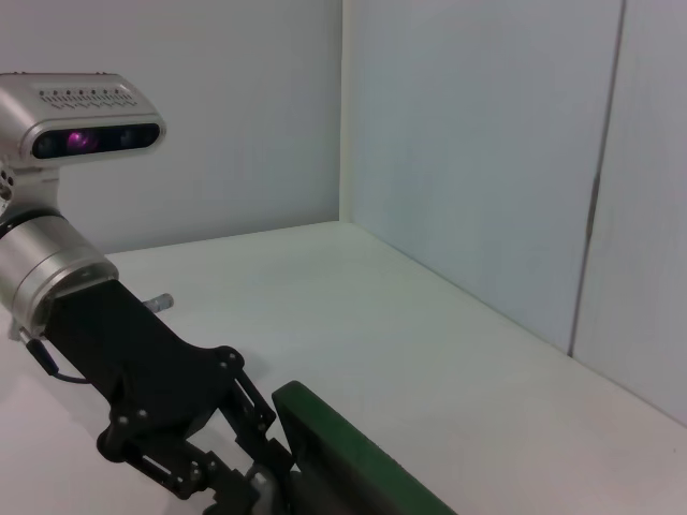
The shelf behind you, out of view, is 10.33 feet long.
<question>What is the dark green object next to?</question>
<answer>The dark green object is next to the black gripper.</answer>
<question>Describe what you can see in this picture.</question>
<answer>A robot arm with a black gripper and a silver camera mounted on it reaches down beside a dark green object, over a white surface with pale walls behind.</answer>
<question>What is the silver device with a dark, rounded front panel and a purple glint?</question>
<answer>A camera</answer>
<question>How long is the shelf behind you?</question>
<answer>The shelf behind me is 10.33 feet long.</answer>
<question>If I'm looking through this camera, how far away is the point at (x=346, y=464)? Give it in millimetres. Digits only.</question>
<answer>322</answer>
